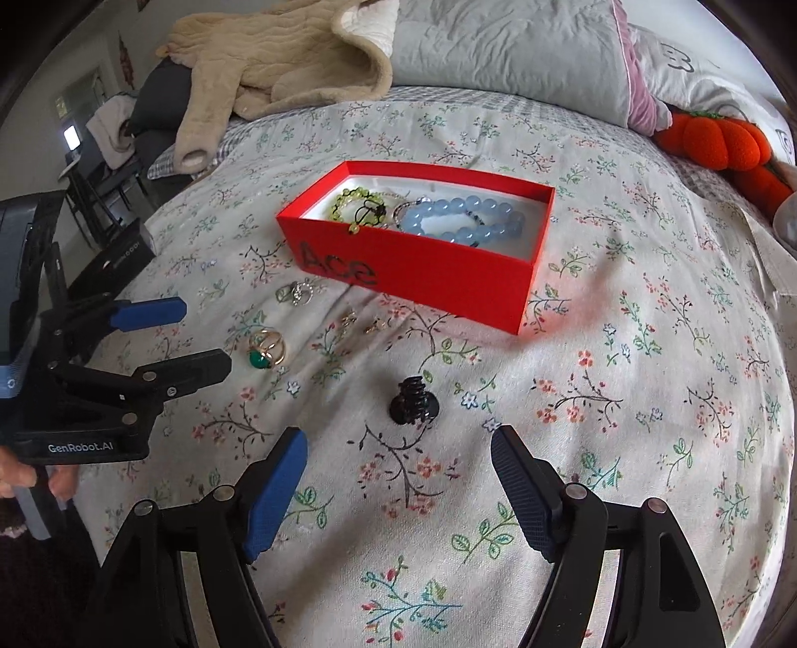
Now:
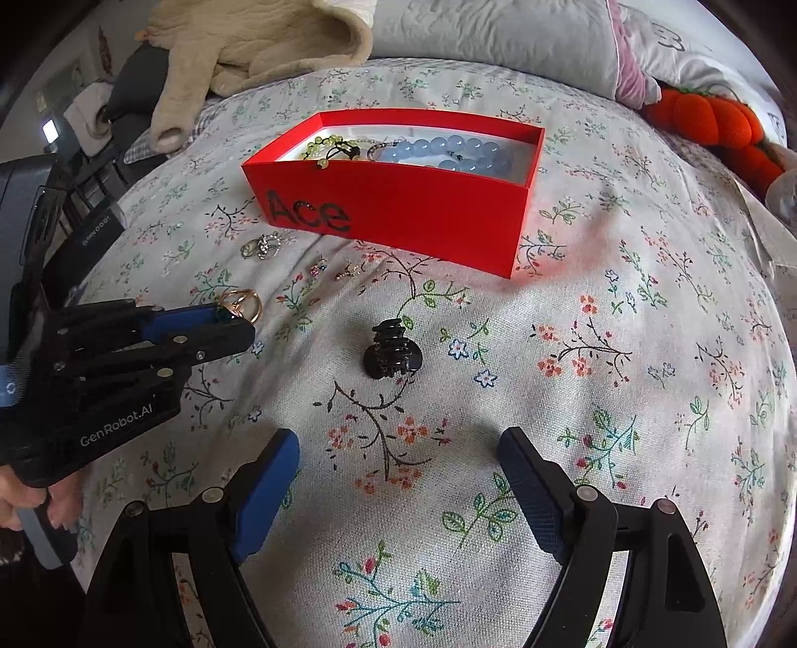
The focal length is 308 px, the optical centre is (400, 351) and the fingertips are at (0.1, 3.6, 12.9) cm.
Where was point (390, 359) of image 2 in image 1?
[412, 408]
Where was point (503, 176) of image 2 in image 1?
[513, 244]
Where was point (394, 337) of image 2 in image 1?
[416, 392]
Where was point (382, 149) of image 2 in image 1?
[406, 208]
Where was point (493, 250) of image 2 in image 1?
[503, 310]
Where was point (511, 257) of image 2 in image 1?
[519, 316]
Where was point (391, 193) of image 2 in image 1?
[415, 260]
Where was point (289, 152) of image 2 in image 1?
[318, 203]
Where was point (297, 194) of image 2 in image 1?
[328, 249]
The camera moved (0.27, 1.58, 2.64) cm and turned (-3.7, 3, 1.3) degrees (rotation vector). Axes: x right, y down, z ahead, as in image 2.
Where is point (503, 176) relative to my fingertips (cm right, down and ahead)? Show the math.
In image 1: (513, 244)
Lens distortion: too large to triangulate
Depth: about 13.7 cm
Right of the camera: about 5.5 cm
Down from the camera: about -9.3 cm
From the fingertips = (right, down, depth) - fingertips = (5.5, -9.3, 13.7) - (0.1, 3.6, 12.9) = (5.4, -12.9, 0.8) cm
Would closing now pinch that exact spot? no
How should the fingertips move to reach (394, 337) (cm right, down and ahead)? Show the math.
In image 1: (416, 392)
Lens distortion: small
With the camera's turn undone = (416, 392) rotated by (3.7, -3, -1.3) degrees = (400, 372)
Shift in y = 372 - 337 = 35 px
Pixels from centre = 372 - 351 = 21 px
Depth = (focal length * move down - pixels from centre * move ahead) / shift = (308 * 1.58 - 21 * 2.64) / 35 = (486.64 - 55.44) / 35 = 431.2 / 35 = 12.3 cm
Right of the camera = (x - centre x) * depth / focal length = (394 - 400) * 12.3 / 308 = -0.2 cm
Down from the camera = (y - centre y) * depth / focal length = (337 - 351) * 12.3 / 308 = -0.6 cm
From the fingertips = (right, down, depth) - fingertips = (-0.2, -0.6, 12.3) - (0.1, 3.6, 12.9) = (-0.3, -4.2, -0.6) cm
Would closing now pinch that exact spot? no
